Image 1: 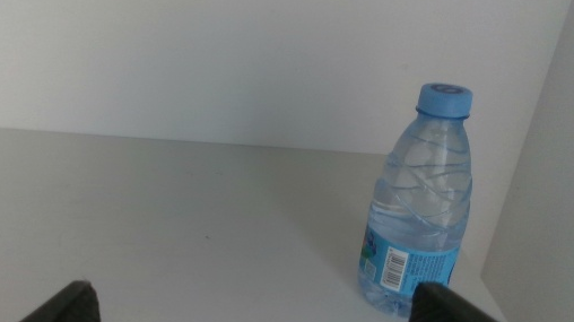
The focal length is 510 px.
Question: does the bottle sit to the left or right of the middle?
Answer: right

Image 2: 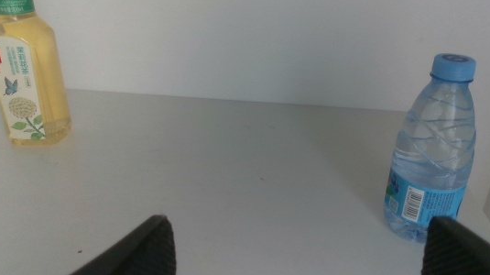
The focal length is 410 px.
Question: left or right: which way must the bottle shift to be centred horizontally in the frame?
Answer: left

